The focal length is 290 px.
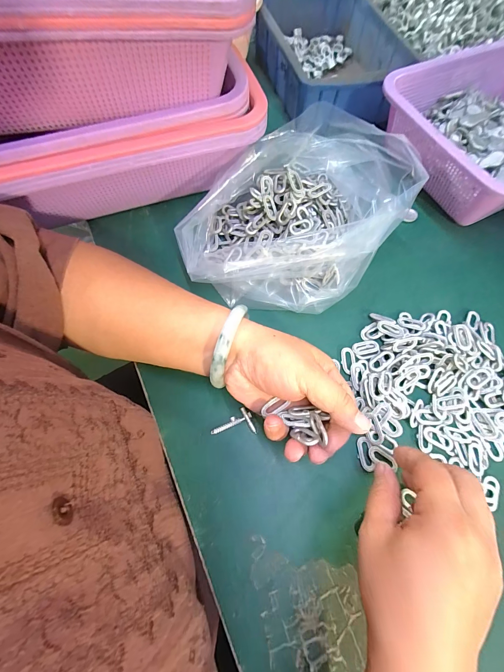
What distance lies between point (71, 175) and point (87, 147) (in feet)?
0.093

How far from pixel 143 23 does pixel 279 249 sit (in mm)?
188

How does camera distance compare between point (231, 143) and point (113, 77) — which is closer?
point (113, 77)

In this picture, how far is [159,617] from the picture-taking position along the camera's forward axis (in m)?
0.160

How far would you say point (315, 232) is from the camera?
0.295 meters

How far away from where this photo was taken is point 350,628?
0.694 feet

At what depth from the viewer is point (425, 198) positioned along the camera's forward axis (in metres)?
0.357

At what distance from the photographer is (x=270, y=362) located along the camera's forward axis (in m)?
0.196

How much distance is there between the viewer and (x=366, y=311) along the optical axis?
0.303 meters

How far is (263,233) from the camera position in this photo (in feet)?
0.998

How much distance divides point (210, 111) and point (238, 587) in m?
0.393

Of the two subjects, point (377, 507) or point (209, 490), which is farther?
point (209, 490)

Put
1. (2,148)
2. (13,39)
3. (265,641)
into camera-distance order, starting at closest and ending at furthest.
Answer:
(13,39) → (265,641) → (2,148)

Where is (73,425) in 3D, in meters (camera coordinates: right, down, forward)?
(-0.104, 0.052, 0.177)

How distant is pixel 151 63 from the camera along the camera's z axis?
0.212 meters

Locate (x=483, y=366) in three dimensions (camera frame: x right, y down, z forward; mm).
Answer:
(228, 29, 275)

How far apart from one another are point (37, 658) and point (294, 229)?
0.314m

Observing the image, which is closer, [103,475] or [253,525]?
[103,475]

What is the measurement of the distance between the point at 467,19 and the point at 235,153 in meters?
0.591

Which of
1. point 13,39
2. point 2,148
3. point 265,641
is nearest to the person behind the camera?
point 13,39

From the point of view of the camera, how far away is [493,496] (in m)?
0.238

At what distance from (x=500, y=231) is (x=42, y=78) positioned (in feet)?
1.570

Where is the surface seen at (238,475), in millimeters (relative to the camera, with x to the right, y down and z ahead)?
(-11, 116, 248)
